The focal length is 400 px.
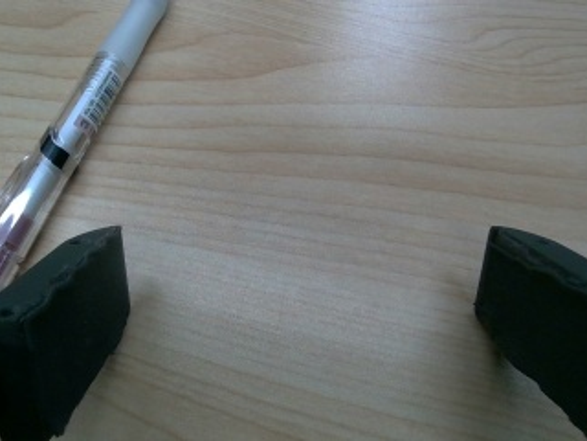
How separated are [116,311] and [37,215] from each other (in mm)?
42

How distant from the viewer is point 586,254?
111mm

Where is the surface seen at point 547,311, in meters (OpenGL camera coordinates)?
(0.044, -0.016, -0.071)

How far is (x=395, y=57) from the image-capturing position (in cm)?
14.3

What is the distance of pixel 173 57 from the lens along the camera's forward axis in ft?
0.454

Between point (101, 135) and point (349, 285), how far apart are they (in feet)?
0.289

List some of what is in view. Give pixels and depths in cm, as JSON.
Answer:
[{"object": "pen", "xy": [55, 157], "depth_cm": 10.5}]

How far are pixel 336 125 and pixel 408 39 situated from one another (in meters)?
0.050

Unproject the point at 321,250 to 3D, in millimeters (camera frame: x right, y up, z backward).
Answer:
(7, -8, -107)

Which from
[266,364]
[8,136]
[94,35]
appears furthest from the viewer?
[94,35]

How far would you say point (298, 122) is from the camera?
0.418 feet

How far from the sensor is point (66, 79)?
0.131 meters

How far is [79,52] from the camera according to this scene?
13.8 cm

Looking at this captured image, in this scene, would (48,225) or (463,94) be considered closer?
(48,225)

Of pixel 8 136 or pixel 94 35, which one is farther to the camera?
pixel 94 35

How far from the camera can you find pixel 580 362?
0.066 m

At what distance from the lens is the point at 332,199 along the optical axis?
0.115 meters
